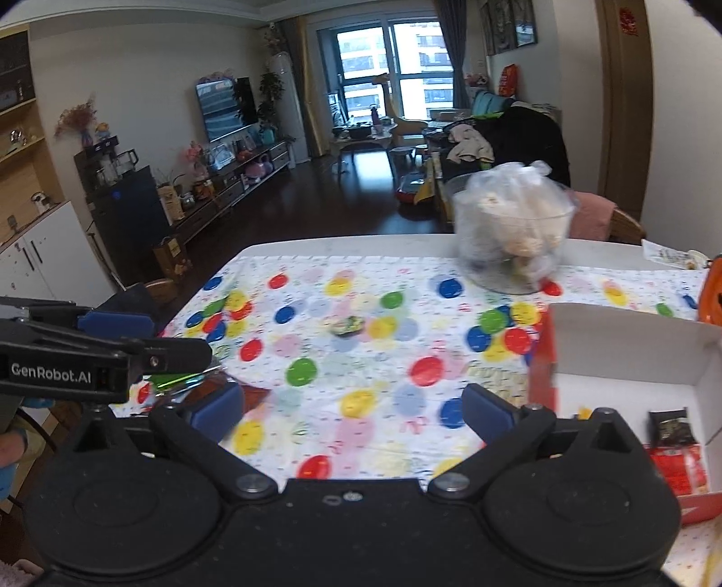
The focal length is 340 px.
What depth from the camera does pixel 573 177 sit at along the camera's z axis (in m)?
1.739

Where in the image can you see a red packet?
[677, 465]

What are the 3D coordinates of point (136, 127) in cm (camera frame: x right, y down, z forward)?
(-188.6, -156.0, 214.7)

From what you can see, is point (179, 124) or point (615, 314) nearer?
point (615, 314)

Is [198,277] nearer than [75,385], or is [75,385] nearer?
[75,385]

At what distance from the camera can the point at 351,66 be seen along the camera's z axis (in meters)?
3.986

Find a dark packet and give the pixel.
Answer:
[672, 426]

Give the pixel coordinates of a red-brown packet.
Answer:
[252,395]

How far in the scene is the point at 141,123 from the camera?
2183mm

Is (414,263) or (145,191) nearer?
(414,263)

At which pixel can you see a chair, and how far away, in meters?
(626, 225), 0.638 meters

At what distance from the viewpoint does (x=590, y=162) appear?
1624 millimetres

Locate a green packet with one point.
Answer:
[176,379]

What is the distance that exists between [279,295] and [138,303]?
0.377m

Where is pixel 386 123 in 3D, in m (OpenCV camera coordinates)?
(0.380, -2.215, 3.606)

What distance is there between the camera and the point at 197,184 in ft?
9.077

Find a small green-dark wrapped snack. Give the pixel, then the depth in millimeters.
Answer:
(347, 325), 495 millimeters

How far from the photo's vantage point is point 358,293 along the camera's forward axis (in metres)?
0.577

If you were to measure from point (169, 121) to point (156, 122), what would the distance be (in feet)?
0.589

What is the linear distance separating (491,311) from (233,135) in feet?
12.950

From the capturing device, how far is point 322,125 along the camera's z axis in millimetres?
4391

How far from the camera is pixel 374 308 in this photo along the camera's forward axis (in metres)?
0.536

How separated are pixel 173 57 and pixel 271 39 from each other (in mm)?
1831
